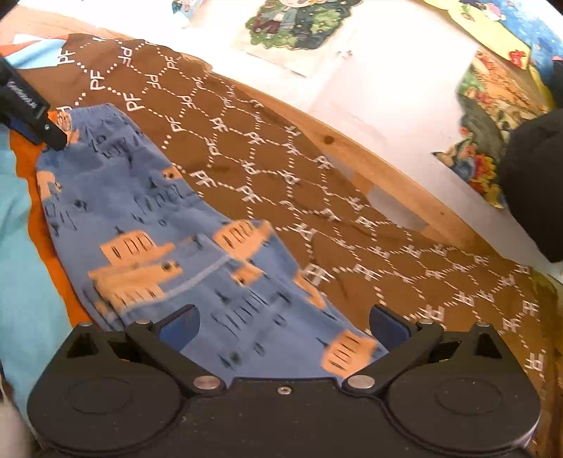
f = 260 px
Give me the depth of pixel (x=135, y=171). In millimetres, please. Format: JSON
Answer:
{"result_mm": 264}
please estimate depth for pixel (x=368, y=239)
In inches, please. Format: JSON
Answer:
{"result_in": 16.8}
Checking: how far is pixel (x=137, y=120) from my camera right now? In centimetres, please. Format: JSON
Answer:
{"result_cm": 28.9}
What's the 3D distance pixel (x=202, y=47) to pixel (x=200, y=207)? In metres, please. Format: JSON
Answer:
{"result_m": 0.658}
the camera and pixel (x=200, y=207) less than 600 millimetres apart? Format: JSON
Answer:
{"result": true}
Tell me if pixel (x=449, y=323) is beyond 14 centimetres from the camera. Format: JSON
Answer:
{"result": true}
